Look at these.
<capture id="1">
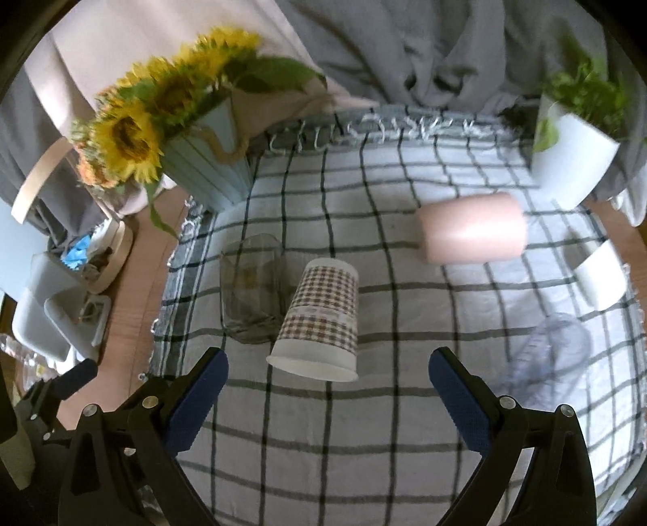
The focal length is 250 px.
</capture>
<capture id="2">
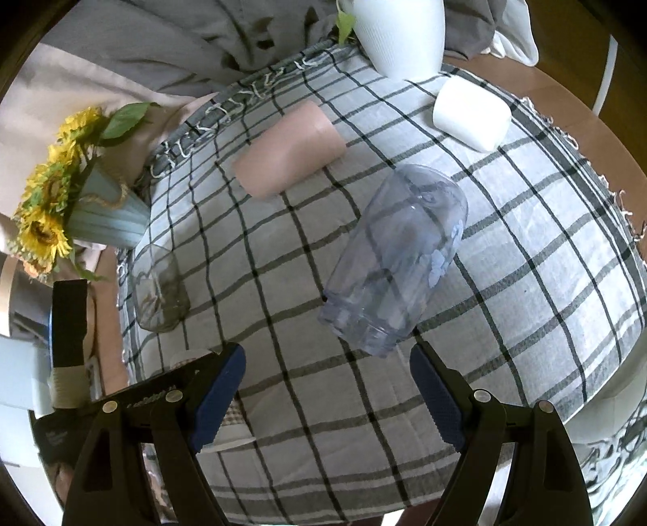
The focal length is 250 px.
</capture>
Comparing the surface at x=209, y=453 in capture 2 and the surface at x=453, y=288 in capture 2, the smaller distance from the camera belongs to the surface at x=453, y=288 in capture 2.
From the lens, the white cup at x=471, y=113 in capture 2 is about 159 millimetres away.
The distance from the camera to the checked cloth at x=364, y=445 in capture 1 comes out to 177 millimetres.
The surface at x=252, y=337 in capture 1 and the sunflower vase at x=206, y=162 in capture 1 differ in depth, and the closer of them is the surface at x=252, y=337 in capture 1.
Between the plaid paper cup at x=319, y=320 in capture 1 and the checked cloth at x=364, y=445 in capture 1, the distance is 120 millimetres.
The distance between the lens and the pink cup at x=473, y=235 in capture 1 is 196 millimetres.
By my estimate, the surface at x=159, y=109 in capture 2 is 279 millimetres from the camera.
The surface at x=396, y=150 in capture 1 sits 347 millimetres from the camera.
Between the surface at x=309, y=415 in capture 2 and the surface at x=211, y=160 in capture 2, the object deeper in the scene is the surface at x=211, y=160 in capture 2.
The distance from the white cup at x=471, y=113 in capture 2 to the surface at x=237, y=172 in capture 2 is 230 millimetres.
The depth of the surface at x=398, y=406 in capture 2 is 165 millimetres.
